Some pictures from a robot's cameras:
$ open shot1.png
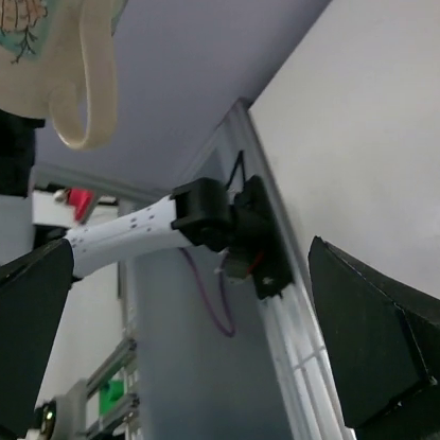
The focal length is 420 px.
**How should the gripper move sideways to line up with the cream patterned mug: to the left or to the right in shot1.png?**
left

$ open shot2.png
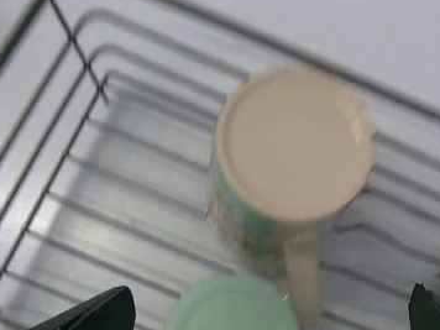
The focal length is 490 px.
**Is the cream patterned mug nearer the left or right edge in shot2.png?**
right

